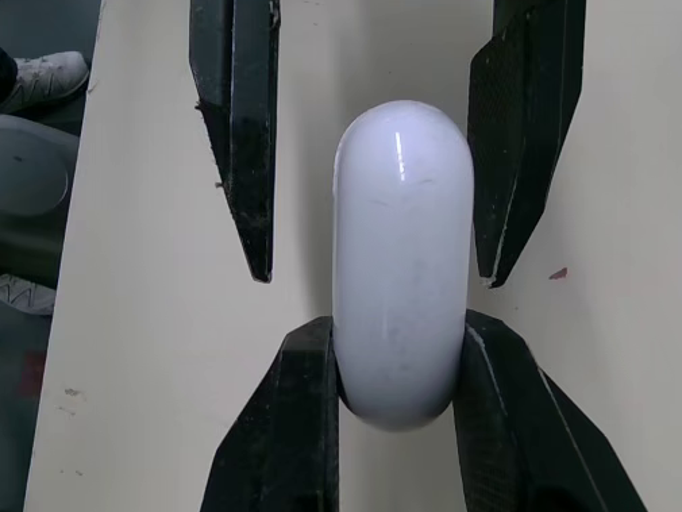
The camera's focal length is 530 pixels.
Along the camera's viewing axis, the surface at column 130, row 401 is 16 cm out.
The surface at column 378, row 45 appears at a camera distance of 20 cm.
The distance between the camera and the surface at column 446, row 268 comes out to 8 cm.
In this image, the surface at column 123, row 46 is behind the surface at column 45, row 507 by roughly 5 cm.
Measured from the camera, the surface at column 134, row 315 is 16 cm away.
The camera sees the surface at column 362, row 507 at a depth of 14 cm.
